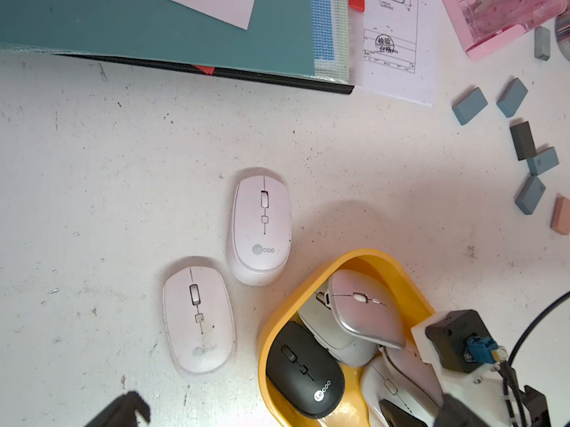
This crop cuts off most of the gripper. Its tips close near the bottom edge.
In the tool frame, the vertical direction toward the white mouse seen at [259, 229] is down.
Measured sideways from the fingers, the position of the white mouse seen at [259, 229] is 2.3 cm left.
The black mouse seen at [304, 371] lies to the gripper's right.
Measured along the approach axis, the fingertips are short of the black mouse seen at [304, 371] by 15.4 cm.
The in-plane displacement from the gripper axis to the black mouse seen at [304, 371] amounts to 1.9 cm right and 15.8 cm down.
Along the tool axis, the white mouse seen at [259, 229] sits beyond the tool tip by 20.7 cm.
